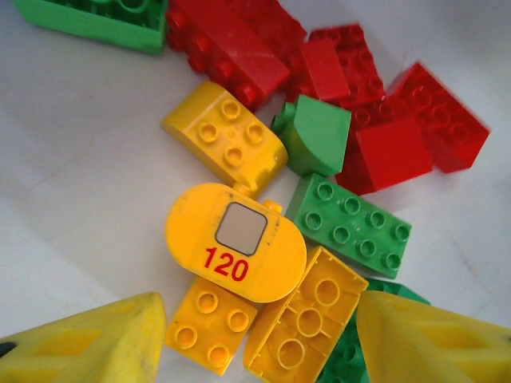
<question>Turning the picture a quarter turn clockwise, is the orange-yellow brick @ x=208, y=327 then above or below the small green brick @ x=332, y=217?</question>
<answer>Above.</answer>
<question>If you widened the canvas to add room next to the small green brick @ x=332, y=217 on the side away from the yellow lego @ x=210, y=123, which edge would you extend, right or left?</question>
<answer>Right.</answer>
